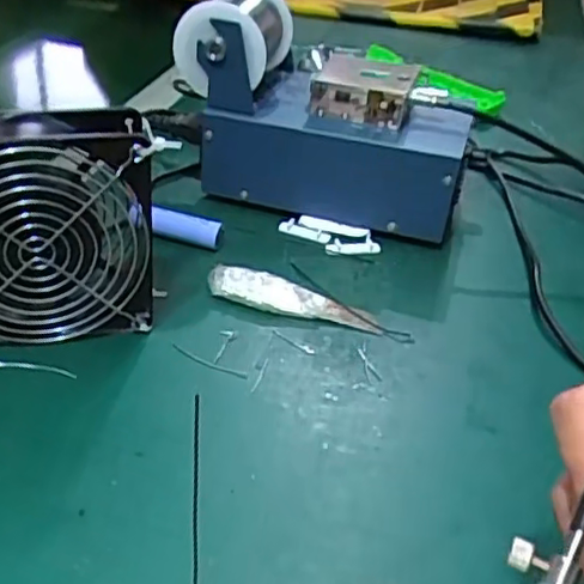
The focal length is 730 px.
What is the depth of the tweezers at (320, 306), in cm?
44.8
